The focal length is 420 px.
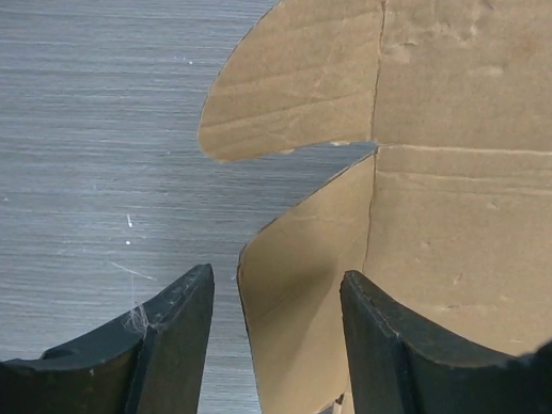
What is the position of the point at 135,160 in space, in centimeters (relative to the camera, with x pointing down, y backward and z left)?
(-3.7, -34.1, 11.4)

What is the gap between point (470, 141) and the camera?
0.502 feet

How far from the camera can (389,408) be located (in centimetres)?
7.9

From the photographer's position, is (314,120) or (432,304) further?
(432,304)

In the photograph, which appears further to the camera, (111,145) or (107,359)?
(111,145)

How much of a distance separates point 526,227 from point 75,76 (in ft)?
1.15

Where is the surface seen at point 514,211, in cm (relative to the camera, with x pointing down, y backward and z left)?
(0.2, -16.1, -9.3)

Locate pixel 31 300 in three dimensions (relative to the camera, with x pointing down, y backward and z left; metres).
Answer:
(0.071, -0.315, 0.187)

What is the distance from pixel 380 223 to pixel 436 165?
30 millimetres

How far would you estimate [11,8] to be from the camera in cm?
36.7

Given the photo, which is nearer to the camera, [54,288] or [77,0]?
[54,288]

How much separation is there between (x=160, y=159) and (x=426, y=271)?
0.24 m

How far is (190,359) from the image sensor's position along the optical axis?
111mm

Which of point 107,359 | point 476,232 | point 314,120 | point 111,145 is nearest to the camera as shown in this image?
point 107,359

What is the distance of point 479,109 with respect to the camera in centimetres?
14.8

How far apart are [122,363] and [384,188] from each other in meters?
0.12

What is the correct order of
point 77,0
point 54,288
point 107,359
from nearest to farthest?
point 107,359 → point 54,288 → point 77,0

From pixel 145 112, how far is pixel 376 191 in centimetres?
24.9

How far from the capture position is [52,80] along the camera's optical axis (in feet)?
1.16

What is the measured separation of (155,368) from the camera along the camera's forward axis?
82 mm

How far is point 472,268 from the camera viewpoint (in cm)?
17.2

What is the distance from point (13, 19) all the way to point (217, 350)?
32.9 cm

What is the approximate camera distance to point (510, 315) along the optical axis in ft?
0.58
